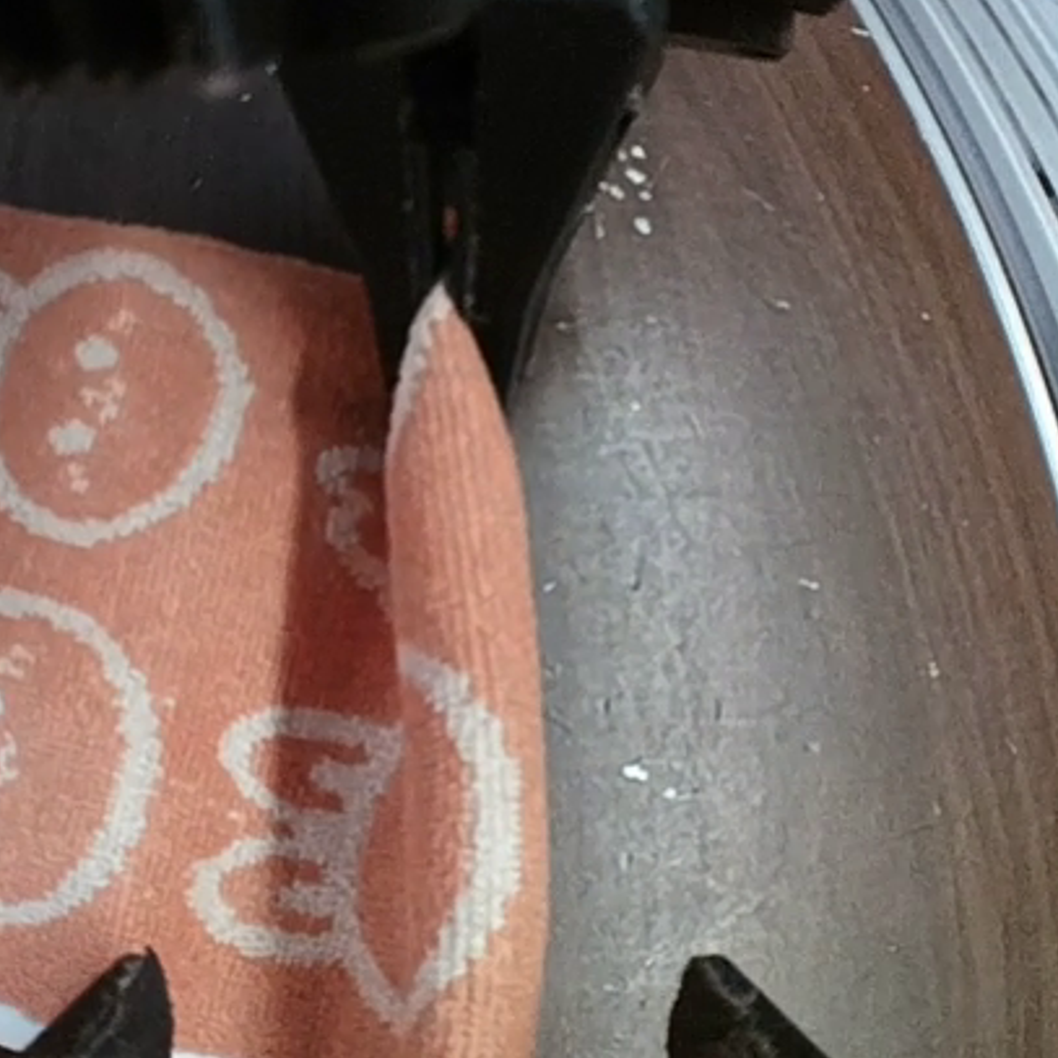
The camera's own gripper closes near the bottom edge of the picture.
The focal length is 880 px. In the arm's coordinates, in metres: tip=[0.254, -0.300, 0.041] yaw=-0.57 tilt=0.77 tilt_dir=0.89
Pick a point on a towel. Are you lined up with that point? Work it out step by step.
Towel: at (35, 612)
Where the gripper would land, going straight down: (421, 1006)
Offset right in the image ≈ -0.056 m
Offset up in the image ≈ 0.051 m
Image right, in the arm's axes = (cos(yaw), sin(yaw)) = (cos(-0.57), sin(-0.57)) = (0.842, -0.540)
Image up, in the arm's axes = (-sin(yaw), cos(yaw)) = (0.540, 0.842)
Move = offset right × image right + offset up × image up = -0.056 × (0.842, -0.540) + 0.051 × (0.540, 0.842) = (-0.020, 0.073) m
New position = tip + move = (0.254, -0.300) + (-0.020, 0.073) = (0.234, -0.227) m
Distance to move = √((-0.020)² + 0.073²) = 0.076 m
Lined up (within 0.02 m)? 0.076 ≥ 0.02, so no
